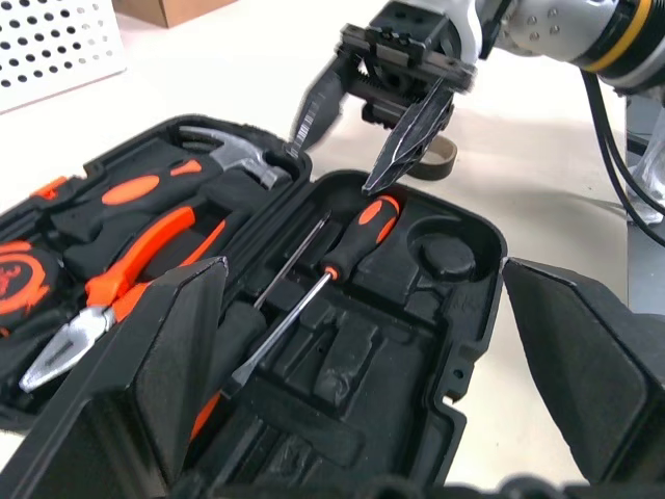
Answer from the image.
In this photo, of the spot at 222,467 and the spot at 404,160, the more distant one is the spot at 404,160.
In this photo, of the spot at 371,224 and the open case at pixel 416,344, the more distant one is the spot at 371,224.
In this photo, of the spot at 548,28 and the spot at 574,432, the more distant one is the spot at 548,28.
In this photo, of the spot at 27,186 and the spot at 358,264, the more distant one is the spot at 27,186.
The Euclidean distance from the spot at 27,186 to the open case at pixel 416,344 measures 12.0 inches.
